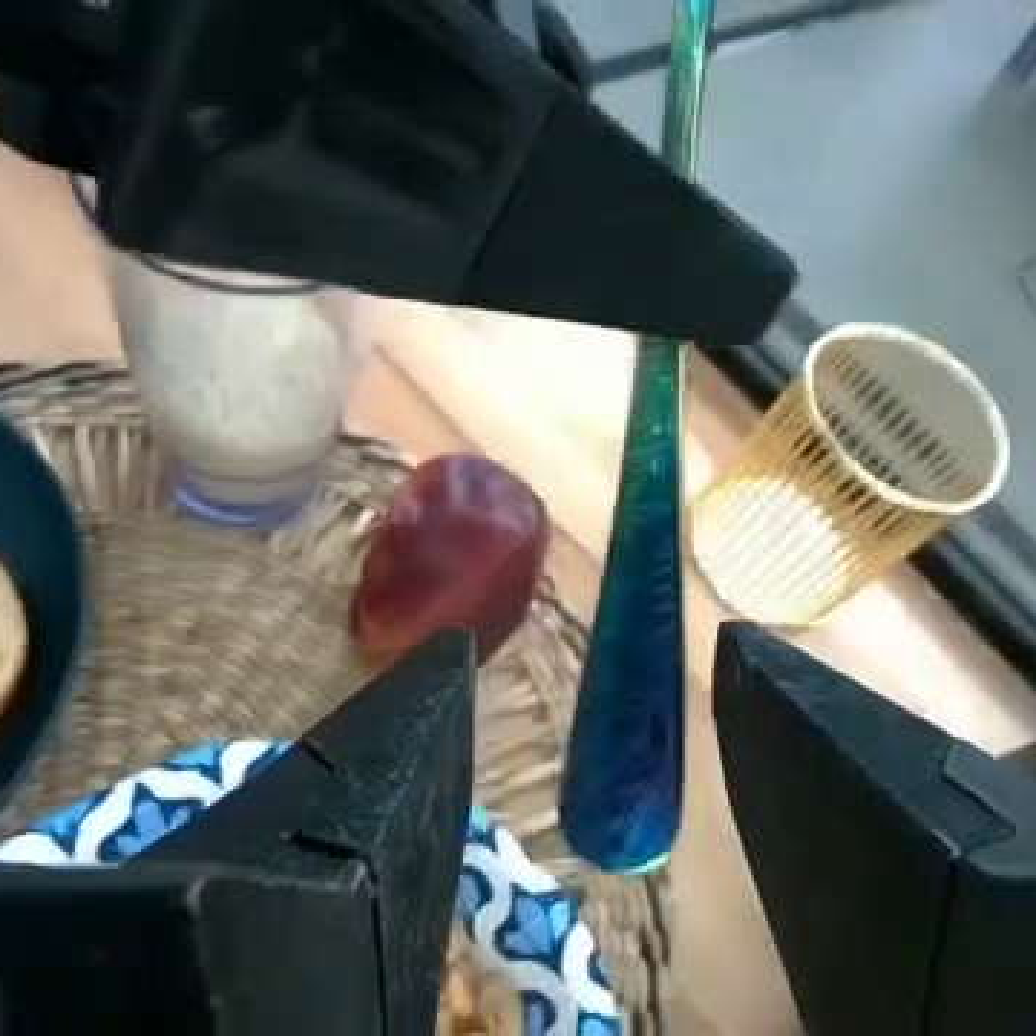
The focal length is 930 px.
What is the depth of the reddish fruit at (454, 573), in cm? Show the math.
Real size ≈ 5.7 cm
Opposite edges: (374, 533), (525, 609)
Size in pixels = √((525 − 374)² + (609 − 533)²) = 169 px
Depth = focal length × real size ÷ size in pixels = 930 × 5.7 ÷ 169 = 31.4 cm
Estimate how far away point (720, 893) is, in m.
0.324
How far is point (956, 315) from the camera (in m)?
1.720
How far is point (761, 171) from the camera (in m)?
1.797
